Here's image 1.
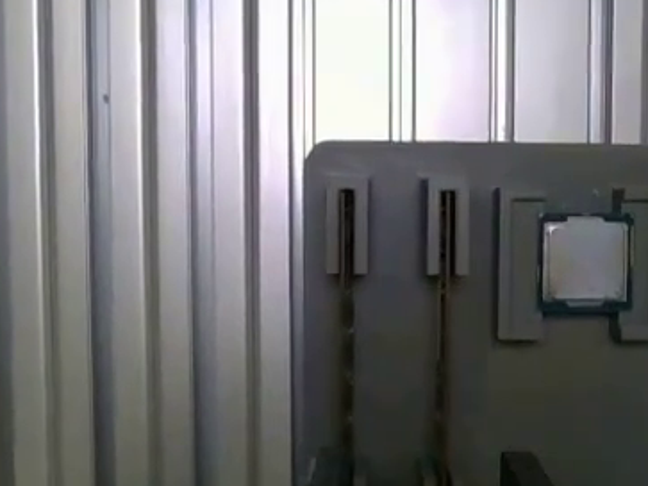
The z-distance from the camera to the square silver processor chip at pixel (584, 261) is 25.5 cm.
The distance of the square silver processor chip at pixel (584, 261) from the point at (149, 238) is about 16.7 cm.
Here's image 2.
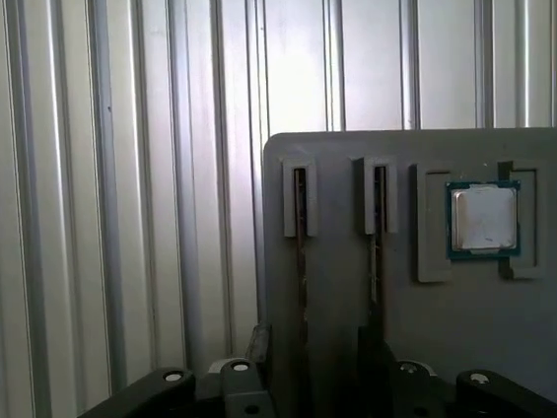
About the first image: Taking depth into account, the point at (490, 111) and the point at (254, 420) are 15.4 cm apart.
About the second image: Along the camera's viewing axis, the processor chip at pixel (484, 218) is 18.1 cm out.
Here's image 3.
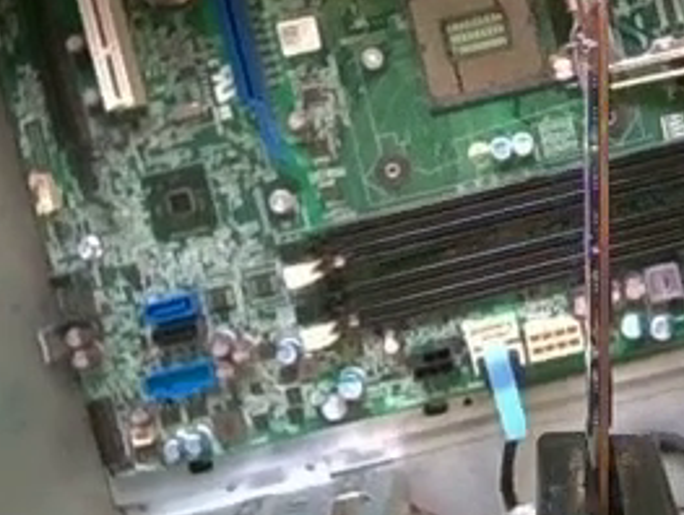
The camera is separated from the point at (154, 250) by 36.6 cm.
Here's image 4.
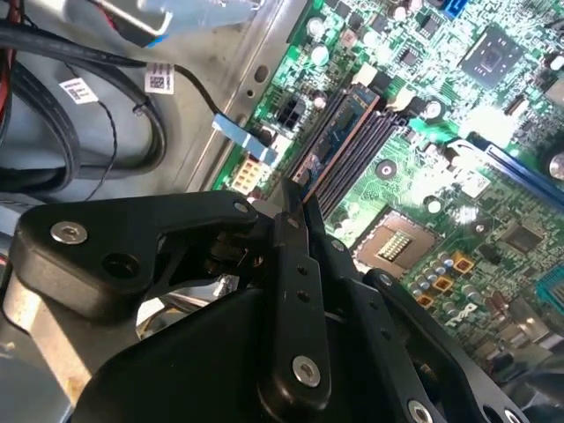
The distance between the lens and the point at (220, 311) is 7.7 cm.
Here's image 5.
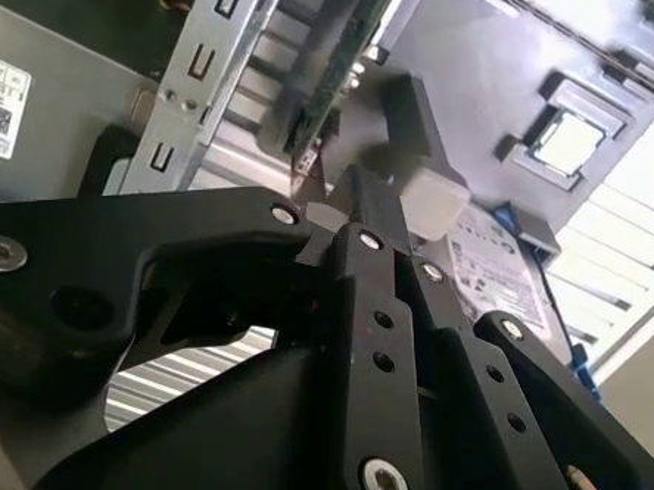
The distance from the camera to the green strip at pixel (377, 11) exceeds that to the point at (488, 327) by 14.6 cm.
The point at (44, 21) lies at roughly 19.5 cm from the camera.
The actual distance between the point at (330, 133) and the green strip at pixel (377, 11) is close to 9.2 cm.
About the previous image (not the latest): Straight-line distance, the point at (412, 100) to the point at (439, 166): 5.2 cm.
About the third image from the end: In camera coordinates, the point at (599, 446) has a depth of 15.7 cm.
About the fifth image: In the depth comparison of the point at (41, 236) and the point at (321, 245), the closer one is the point at (41, 236).
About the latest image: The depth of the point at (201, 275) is 10.1 cm.
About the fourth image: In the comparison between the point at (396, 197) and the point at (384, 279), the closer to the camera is the point at (384, 279).
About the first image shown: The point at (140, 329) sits 28.2 cm from the camera.
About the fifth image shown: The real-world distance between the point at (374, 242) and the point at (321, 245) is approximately 1.2 cm.
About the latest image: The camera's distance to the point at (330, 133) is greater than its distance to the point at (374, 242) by 21.4 cm.
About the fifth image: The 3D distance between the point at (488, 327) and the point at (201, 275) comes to 5.6 cm.
